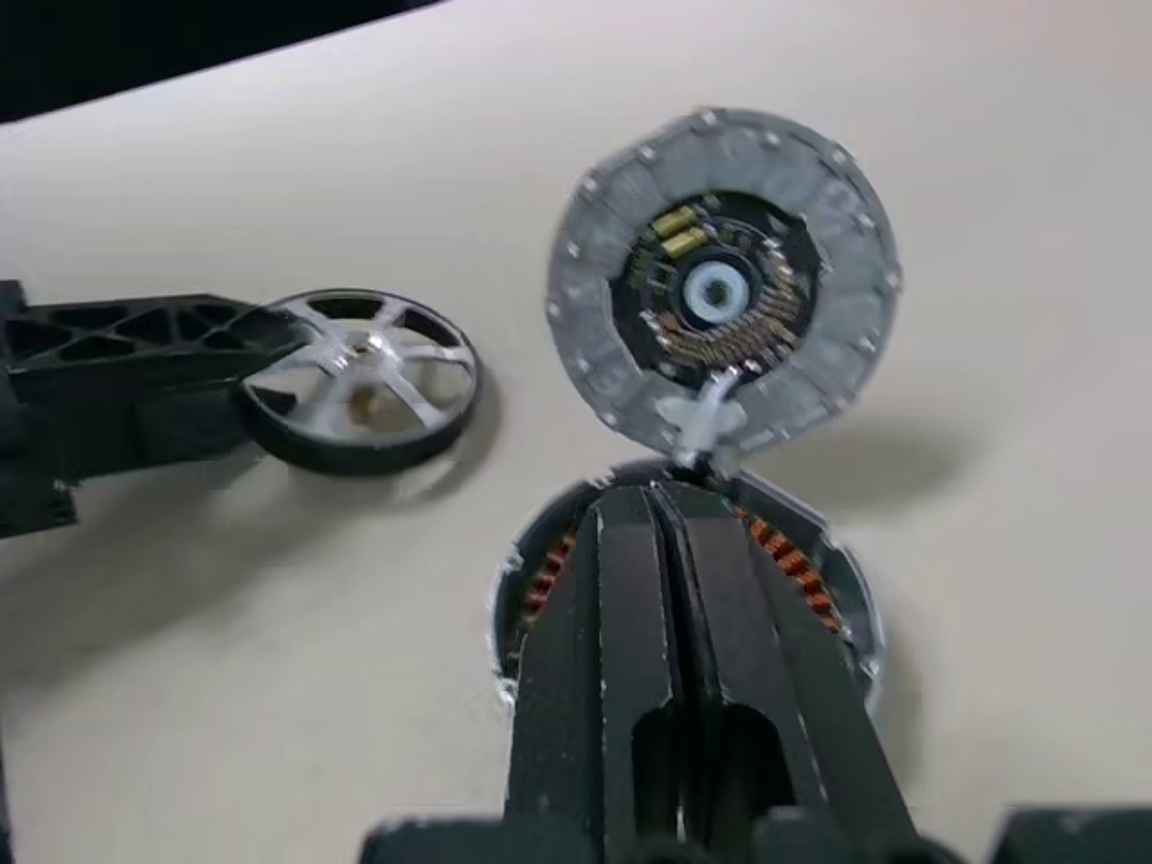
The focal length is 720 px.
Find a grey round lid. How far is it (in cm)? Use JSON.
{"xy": [726, 270], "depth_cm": 18.7}
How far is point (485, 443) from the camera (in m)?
0.25
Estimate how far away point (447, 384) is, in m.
0.26
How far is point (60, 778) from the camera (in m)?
0.18
